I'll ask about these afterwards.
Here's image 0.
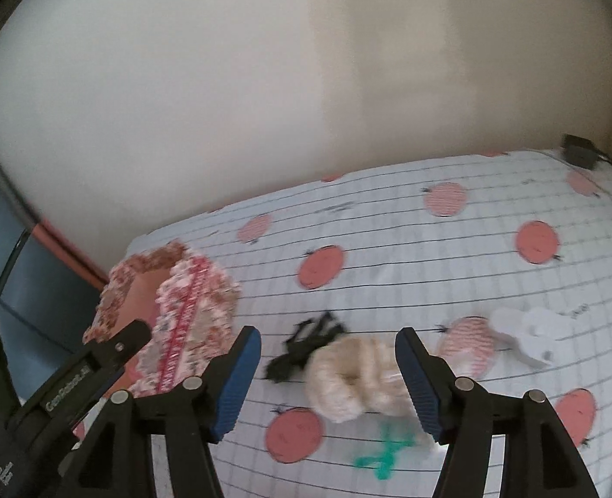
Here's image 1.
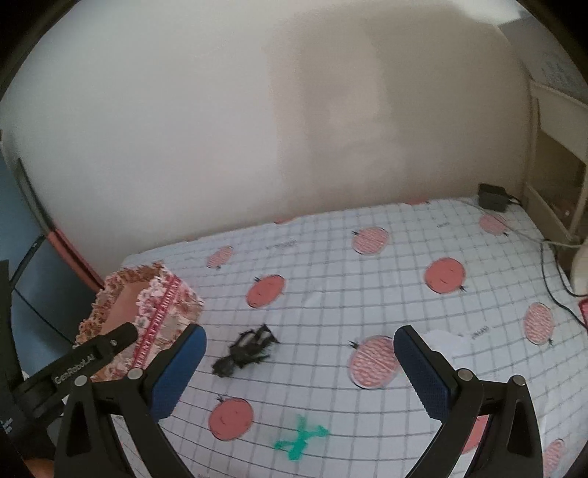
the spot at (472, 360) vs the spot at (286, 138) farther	The spot at (286, 138).
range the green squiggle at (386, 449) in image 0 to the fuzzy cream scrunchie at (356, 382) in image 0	7.9 cm.
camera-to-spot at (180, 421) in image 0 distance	5.5 cm.
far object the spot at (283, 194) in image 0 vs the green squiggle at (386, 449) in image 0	The spot at (283, 194) in image 0.
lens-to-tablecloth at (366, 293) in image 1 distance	31.3 cm.
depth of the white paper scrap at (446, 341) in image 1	21.1 cm.
